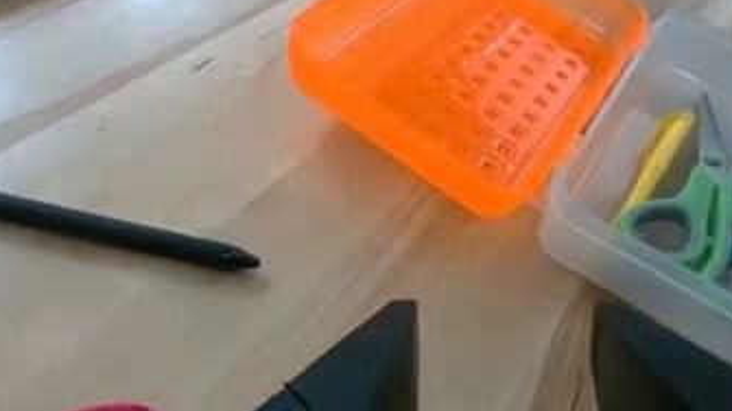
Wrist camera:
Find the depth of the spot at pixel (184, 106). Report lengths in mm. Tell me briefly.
Roughly 338 mm from the viewpoint.
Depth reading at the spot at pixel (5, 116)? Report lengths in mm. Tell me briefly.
Close to 316 mm.
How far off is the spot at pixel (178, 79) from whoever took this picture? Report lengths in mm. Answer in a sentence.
It's about 350 mm away.
